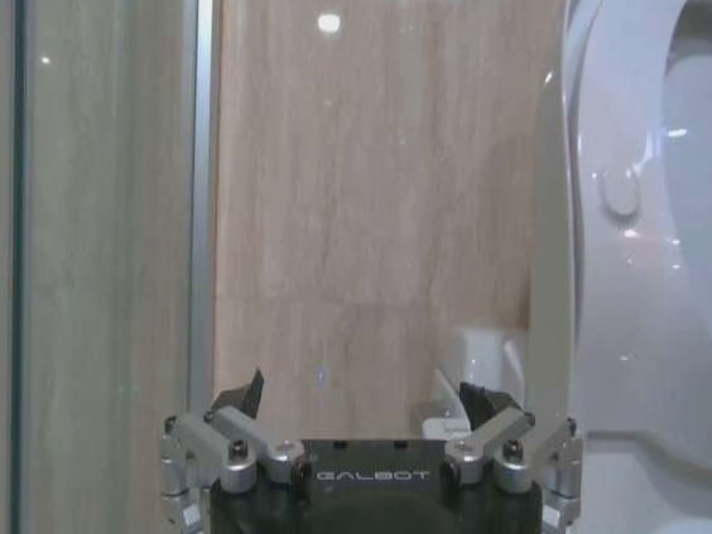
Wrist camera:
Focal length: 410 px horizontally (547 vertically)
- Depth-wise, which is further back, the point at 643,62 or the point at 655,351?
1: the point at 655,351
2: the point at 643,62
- 2: the point at 643,62
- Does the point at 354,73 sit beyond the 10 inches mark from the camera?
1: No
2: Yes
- 2: Yes
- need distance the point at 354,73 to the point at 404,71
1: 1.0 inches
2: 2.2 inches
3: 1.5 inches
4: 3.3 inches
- 4: 3.3 inches
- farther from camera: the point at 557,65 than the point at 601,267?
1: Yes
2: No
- 1: Yes
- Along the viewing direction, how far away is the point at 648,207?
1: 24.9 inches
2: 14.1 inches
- 2: 14.1 inches
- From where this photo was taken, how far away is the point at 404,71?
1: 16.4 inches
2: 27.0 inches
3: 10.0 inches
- 2: 27.0 inches
